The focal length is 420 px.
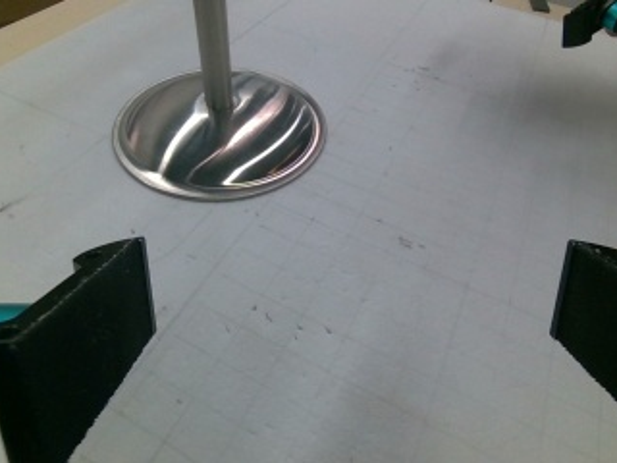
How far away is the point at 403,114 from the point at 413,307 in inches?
6.75

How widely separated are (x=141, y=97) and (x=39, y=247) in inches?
5.42

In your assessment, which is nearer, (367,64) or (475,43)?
(367,64)

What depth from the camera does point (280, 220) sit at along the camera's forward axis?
252 mm

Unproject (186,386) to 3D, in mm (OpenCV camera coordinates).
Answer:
(-55, 69, 186)

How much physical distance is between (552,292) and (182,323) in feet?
0.660

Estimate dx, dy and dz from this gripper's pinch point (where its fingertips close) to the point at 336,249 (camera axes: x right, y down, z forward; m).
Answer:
(0.006, 0.003, 0.127)

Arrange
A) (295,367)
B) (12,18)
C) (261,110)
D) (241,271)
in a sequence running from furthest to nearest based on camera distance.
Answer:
(12,18), (261,110), (241,271), (295,367)

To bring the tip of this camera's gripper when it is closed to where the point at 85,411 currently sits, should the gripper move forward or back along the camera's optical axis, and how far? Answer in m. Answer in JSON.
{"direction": "back", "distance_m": 0.044}

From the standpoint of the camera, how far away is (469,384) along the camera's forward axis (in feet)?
0.644

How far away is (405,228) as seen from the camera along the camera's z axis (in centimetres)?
25.5

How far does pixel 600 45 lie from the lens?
0.432m

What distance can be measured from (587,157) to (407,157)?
0.460 ft

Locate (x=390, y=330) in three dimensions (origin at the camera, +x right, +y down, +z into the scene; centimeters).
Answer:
(4.1, 5.0, 21.1)

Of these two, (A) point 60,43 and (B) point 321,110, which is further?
(A) point 60,43

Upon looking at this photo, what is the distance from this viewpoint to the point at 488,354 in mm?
207

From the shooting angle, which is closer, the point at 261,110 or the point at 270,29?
the point at 261,110

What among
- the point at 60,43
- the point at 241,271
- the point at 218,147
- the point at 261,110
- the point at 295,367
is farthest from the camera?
the point at 60,43

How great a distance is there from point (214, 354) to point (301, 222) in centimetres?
9.3

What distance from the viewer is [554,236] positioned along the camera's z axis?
25.9 cm

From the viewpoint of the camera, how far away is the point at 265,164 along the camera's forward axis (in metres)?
0.274

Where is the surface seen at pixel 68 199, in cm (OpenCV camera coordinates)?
(-14.4, -1.9, 25.0)

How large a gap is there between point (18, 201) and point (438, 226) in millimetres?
252

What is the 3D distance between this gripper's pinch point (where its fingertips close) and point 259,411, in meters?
0.104

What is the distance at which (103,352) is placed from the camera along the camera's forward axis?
0.074 m

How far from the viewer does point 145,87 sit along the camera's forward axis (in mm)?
324

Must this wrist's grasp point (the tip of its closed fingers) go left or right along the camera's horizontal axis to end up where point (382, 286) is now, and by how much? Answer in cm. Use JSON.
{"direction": "right", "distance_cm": 3.0}
